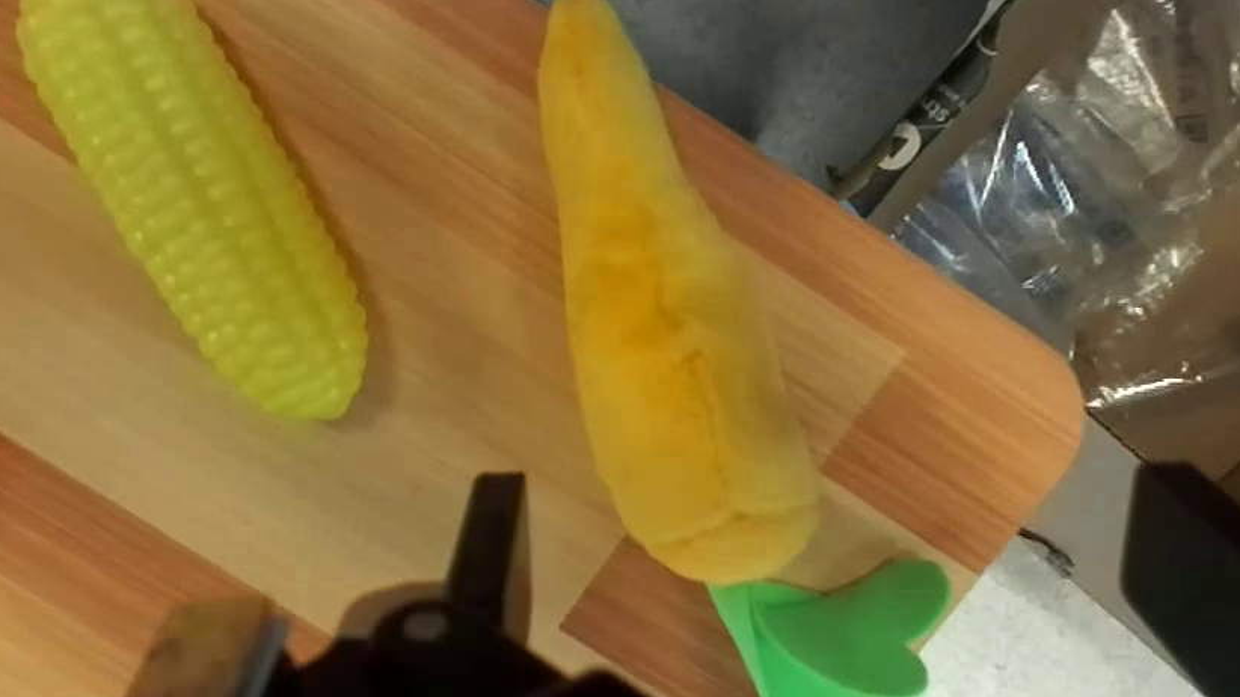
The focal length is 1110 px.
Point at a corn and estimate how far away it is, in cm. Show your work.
Position in the image: (159, 118)
Opposite edges: (120, 232), (273, 138)
Apparent span = √((273 − 120)² + (232 − 138)²) = 180 px
True span ≈ 3.2 cm
Depth = focal length × true span / apparent span = 1110 × 3.2 / 180 = 19.7 cm
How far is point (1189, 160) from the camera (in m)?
0.730
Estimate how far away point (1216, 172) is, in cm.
73.3
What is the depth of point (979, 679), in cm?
79.5
